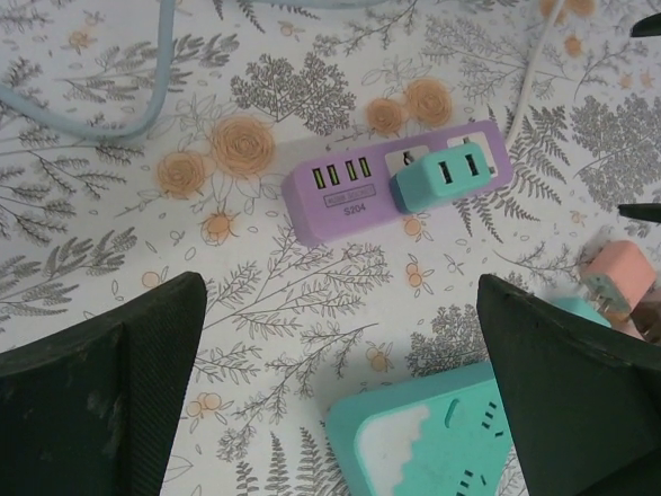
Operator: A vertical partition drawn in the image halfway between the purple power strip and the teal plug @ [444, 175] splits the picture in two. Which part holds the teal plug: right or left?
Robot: Right.
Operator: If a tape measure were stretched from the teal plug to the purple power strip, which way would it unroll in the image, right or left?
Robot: Left.
